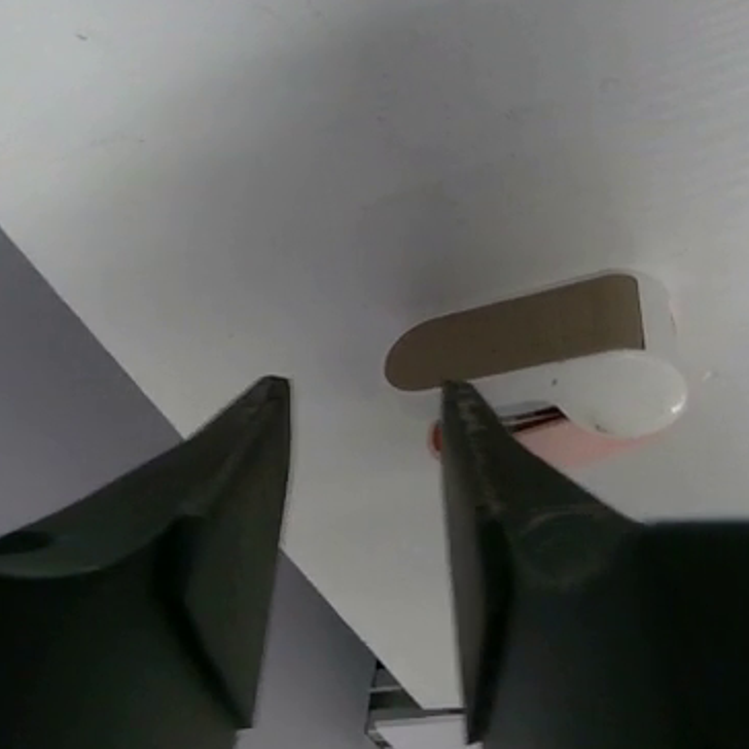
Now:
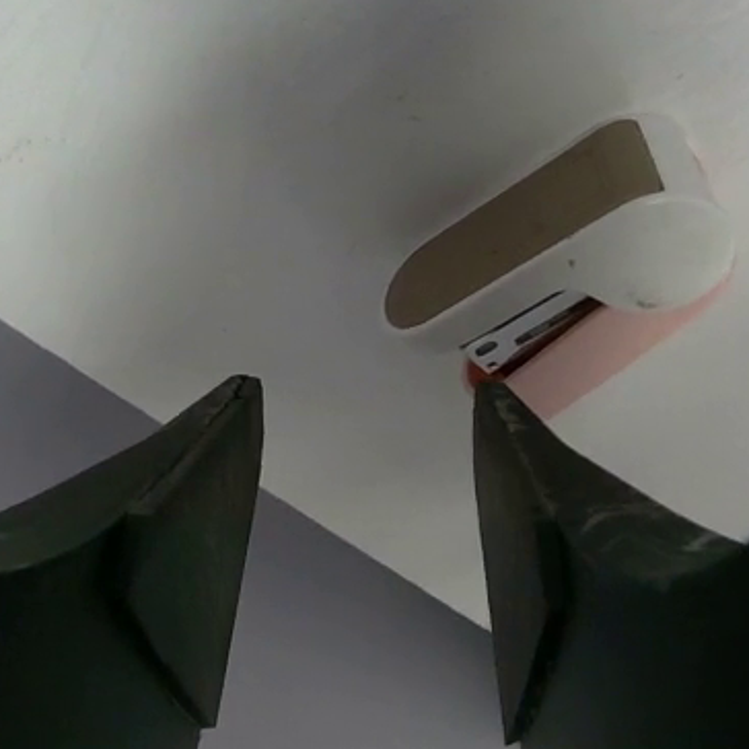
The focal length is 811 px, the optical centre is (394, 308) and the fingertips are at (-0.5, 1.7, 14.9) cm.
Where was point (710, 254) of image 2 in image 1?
[664, 407]
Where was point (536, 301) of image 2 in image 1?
[515, 401]
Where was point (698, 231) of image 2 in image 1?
[661, 388]
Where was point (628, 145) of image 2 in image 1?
[625, 299]
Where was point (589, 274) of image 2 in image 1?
[565, 394]
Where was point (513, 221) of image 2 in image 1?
[515, 329]
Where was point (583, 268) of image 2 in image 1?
[562, 388]
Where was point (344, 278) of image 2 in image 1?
[354, 326]
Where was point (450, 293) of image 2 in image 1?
[447, 373]
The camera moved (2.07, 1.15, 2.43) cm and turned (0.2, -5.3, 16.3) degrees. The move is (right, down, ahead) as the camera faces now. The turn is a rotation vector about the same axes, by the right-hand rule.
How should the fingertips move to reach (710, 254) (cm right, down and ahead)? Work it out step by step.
Same point in image 1: (664, 407)
Lens distortion: small
Corrected for the turn = (664, 407) rotated by (-0.2, 5.3, -16.3) degrees = (768, 320)
Shift in y = 320 - 254 = 66 px
Pixels from centre = 320 - 308 = 12 px
Depth = (focal length × move down - pixels from centre × move ahead) / shift = (811 × 1.15 - 12 × 2.43) / 66 = (932.65 - 29.16) / 66 = 903.49 / 66 = 13.7 cm
Right of the camera = (x - centre x) × depth / focal length = (710 - 394) × 13.7 / 811 = 5.3 cm
Down from the camera = (y - centre y) × depth / focal length = (254 - 308) × 13.7 / 811 = -0.9 cm
Offset = (right, down, depth) - fingertips = (5.3, -0.9, 13.7) - (-0.5, 1.7, 14.9) = (5.8, -2.6, -1.2) cm
Between the fingers? no
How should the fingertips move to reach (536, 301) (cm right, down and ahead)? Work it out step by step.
Same point in image 1: (515, 401)
Lens distortion: small
Corrected for the turn = (515, 401) rotated by (-0.2, 5.3, -16.3) degrees = (614, 356)
Shift in x = 614 - 536 = 78 px
Pixels from centre = 614 - 394 = 220 px
Depth = (focal length × move right - pixels from centre × move ahead) / shift = (811 × 2.07 - 220 × 2.43) / 78 = (1678.77 - 534.6) / 78 = 1144.17 / 78 = 14.7 cm
Right of the camera = (x - centre x) × depth / focal length = (536 - 394) × 14.7 / 811 = 2.6 cm
Down from the camera = (y - centre y) × depth / focal length = (301 - 308) × 14.7 / 811 = -0.1 cm
Offset = (right, down, depth) - fingertips = (2.6, -0.1, 14.7) - (-0.5, 1.7, 14.9) = (3.1, -1.8, -0.2) cm
Between the fingers? maybe
